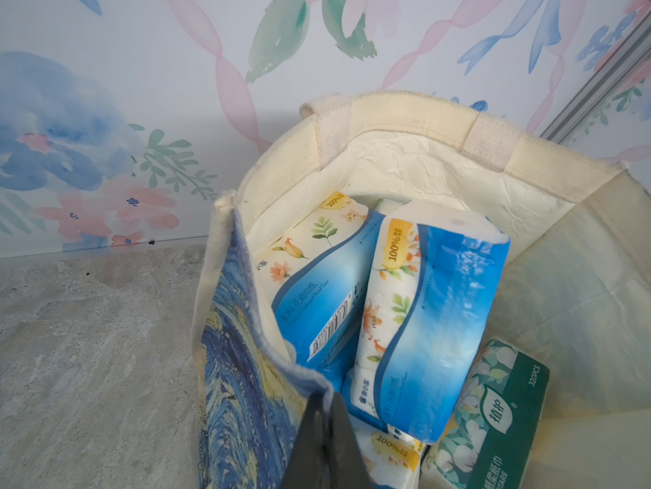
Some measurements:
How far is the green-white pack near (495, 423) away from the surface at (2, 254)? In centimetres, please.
55.8 cm
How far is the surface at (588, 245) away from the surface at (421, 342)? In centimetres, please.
16.4 cm
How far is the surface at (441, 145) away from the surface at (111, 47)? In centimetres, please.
29.5 cm
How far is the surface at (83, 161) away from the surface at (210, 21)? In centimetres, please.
19.4 cm
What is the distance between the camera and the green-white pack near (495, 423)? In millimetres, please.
217 mm
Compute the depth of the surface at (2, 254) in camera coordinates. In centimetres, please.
33.4 cm
